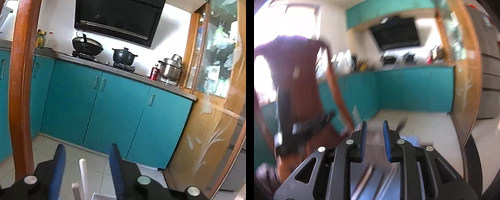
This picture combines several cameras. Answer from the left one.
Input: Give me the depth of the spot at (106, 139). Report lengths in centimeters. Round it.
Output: 150 centimeters.
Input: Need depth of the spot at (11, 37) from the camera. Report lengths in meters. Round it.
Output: 0.75 meters.
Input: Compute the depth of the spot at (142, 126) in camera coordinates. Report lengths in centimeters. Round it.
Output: 149 centimeters.
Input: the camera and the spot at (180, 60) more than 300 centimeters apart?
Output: No.
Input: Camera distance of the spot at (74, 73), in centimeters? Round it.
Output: 139 centimeters.
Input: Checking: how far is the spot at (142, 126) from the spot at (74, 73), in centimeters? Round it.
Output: 76 centimeters.
